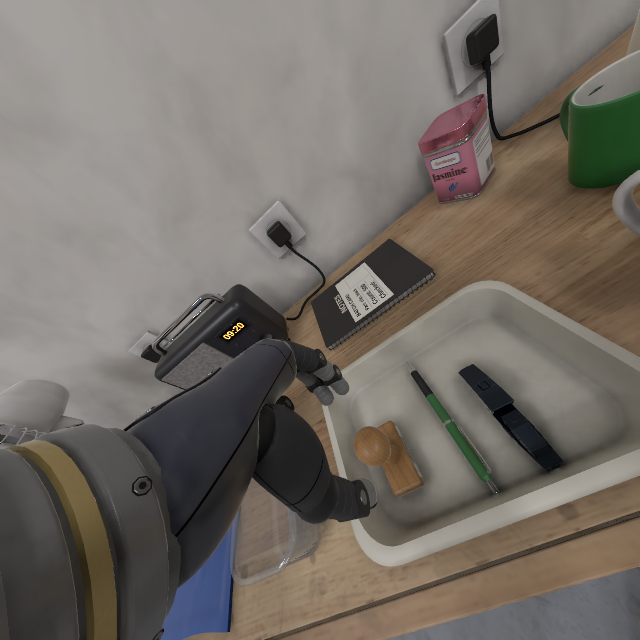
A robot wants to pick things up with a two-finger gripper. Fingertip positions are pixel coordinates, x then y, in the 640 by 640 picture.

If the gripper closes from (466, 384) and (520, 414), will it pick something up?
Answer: No

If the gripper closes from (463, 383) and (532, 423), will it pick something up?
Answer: No

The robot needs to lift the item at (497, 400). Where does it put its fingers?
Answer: [[465, 402], [506, 381]]

